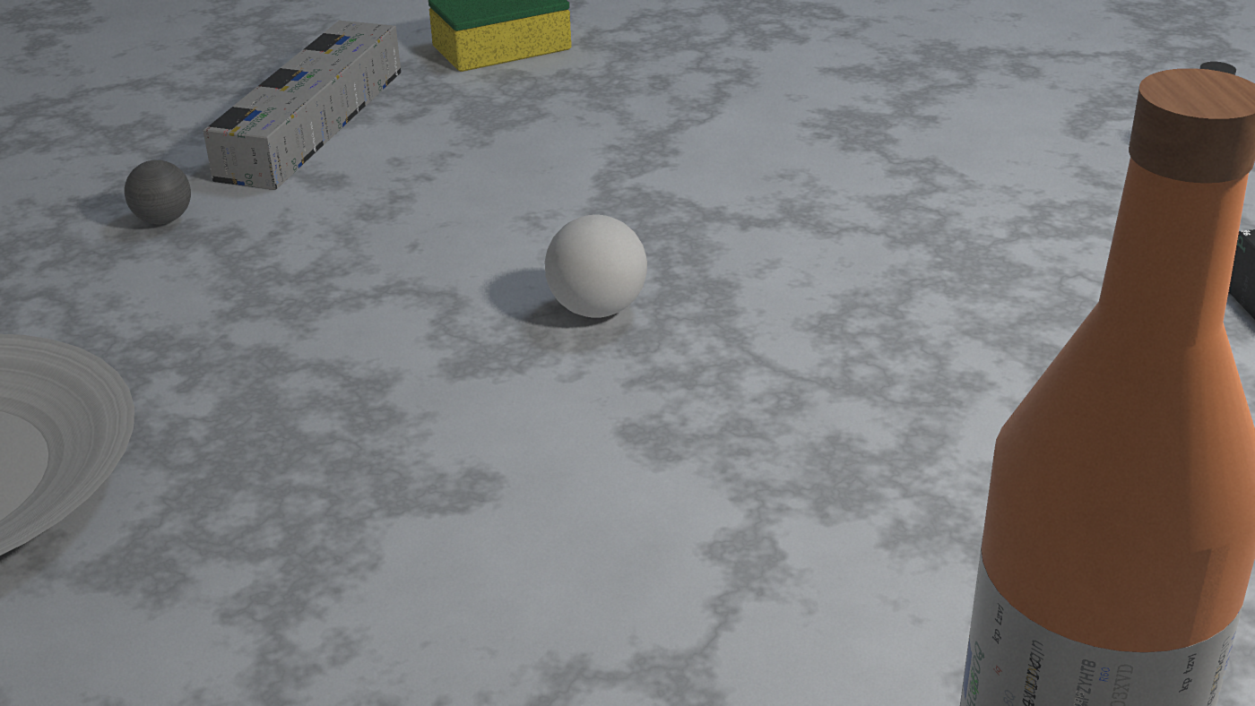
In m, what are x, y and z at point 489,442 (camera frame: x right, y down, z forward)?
(-0.069, 0.044, 0.769)

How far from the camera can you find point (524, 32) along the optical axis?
45.73 inches

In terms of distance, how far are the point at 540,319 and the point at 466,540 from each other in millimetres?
190

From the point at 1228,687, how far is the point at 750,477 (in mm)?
231

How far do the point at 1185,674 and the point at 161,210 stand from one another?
2.293 ft

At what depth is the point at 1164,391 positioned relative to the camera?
0.40 m

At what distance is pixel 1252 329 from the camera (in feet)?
2.75

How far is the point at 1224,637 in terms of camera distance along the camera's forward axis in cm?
43.9

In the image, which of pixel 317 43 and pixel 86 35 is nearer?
pixel 317 43

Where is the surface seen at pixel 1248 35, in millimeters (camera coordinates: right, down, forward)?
(474, -242, 1179)

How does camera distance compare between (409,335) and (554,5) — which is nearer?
(409,335)

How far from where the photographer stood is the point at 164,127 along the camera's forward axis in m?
1.09

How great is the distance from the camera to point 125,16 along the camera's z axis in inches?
49.97

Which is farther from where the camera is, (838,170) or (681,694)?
(838,170)

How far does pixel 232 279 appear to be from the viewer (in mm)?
909

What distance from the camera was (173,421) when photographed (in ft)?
2.59

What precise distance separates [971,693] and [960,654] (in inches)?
6.23
